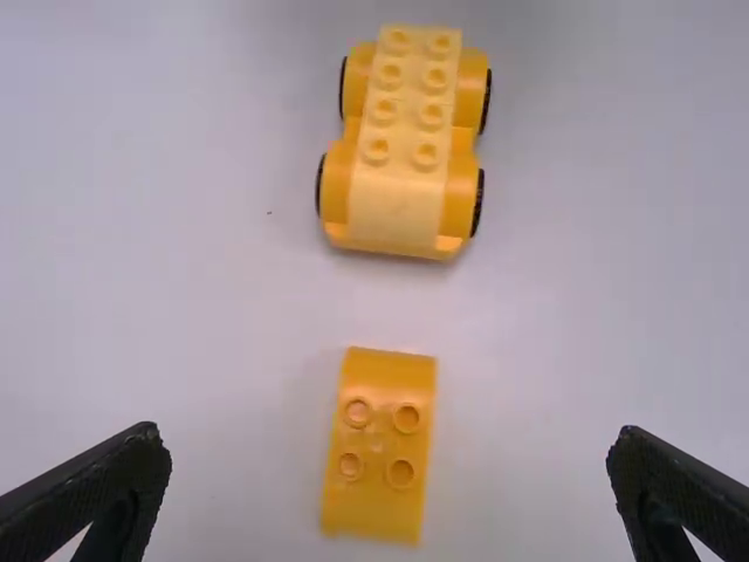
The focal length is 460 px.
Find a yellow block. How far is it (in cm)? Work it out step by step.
Position in the image: (378, 459)
Edge pixels: (369, 536), (390, 353)
Size in the image = √((390 − 369)² + (536 − 353)²) = 184 px
Real size ≈ 5.8 cm
Distance = focal length × real size ÷ size in the image = 460 × 5.8 ÷ 184 = 14.5 cm
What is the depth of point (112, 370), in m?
0.172
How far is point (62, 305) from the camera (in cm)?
18.1
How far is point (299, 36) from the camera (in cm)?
22.2
